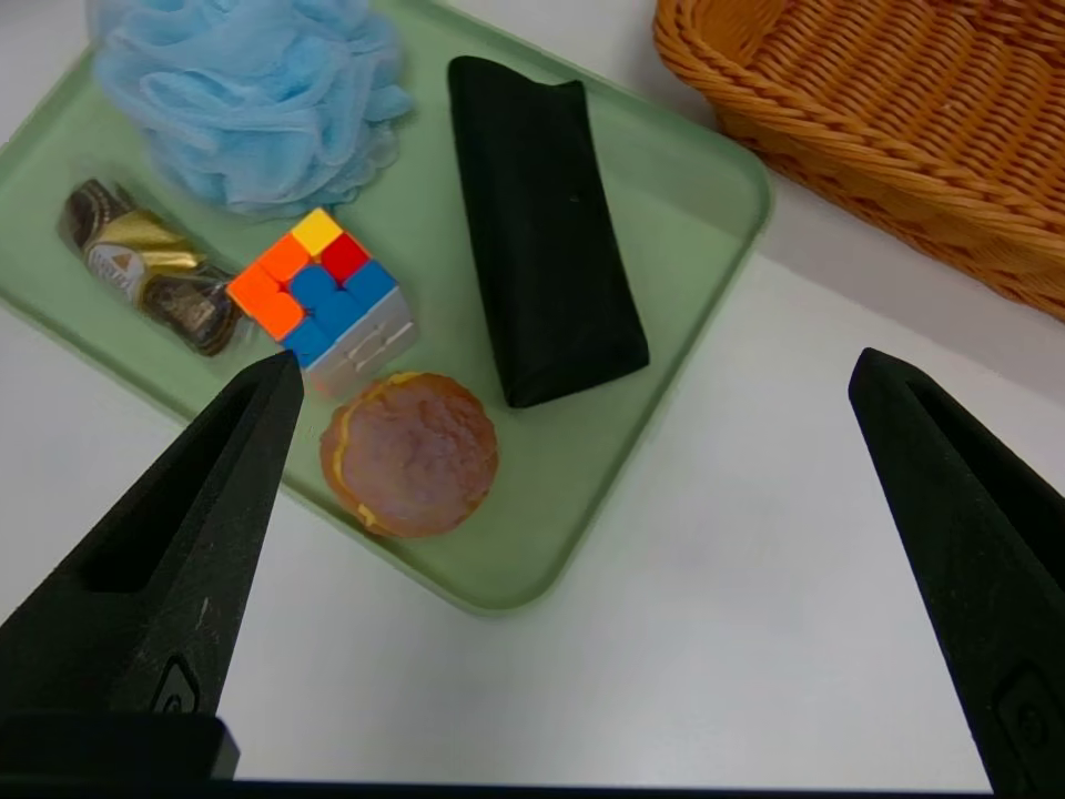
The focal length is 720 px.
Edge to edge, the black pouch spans 66 millimeters.
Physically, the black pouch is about 168 millimeters in length.
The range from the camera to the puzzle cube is 312 millimeters.
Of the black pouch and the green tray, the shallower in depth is the black pouch.
